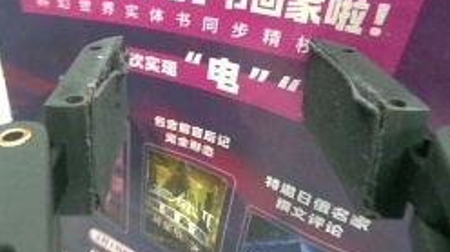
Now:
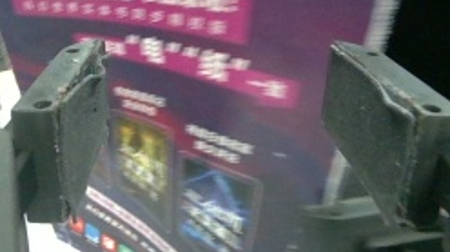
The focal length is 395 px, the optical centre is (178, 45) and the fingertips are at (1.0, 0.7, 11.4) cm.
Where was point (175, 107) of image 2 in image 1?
[247, 151]
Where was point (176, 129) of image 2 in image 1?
[244, 178]
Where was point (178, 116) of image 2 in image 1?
[250, 163]
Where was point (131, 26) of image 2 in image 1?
[196, 40]
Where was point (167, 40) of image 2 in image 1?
[249, 64]
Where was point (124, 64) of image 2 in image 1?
[176, 89]
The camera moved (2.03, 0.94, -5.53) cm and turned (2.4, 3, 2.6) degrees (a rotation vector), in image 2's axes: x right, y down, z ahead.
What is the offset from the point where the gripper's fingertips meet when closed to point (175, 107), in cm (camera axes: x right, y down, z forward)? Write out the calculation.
In image 1: (247, 151)
Lens distortion: small
With the camera's turn undone = (247, 151) rotated by (-2.4, -3, -2.6) degrees = (232, 165)
Shift in y = 165 - 107 = 58 px
Pixels from centre = 165 - 45 = 120 px
Depth = (focal length · move down - pixels from centre · move ahead) / shift = (395 · 0.94 - 120 · (-5.53)) / 58 = (371.3 - (-663.6)) / 58 = 1034.9 / 58 = 17.8 cm
Right of the camera = (x - centre x) · depth / focal length = (175 - 178) · 17.8 / 395 = -0.1 cm
Down from the camera = (y - centre y) · depth / focal length = (107 - 45) · 17.8 / 395 = 2.8 cm
From the fingertips = (right, down, depth) - fingertips = (-0.1, 2.8, 17.8) - (1.0, 0.7, 11.4) = (-1.1, 2.1, 6.4) cm
Between the fingers? no
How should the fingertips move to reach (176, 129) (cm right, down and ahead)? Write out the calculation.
In image 1: (244, 178)
Lens distortion: small
With the camera's turn undone = (244, 178) rotated by (-2.4, -3, -2.6) degrees = (230, 193)
Shift in y = 193 - 129 = 64 px
Pixels from centre = 193 - 45 = 148 px
Depth = (focal length · move down - pixels from centre · move ahead) / shift = (395 · 0.94 - 148 · (-5.53)) / 64 = (371.3 - (-818.44)) / 64 = 1189.74 / 64 = 18.6 cm
Right of the camera = (x - centre x) · depth / focal length = (176 - 178) · 18.6 / 395 = -0.1 cm
Down from the camera = (y - centre y) · depth / focal length = (129 - 45) · 18.6 / 395 = 4.0 cm
From the fingertips = (right, down, depth) - fingertips = (-0.1, 4.0, 18.6) - (1.0, 0.7, 11.4) = (-1.1, 3.3, 7.2) cm
Between the fingers? no
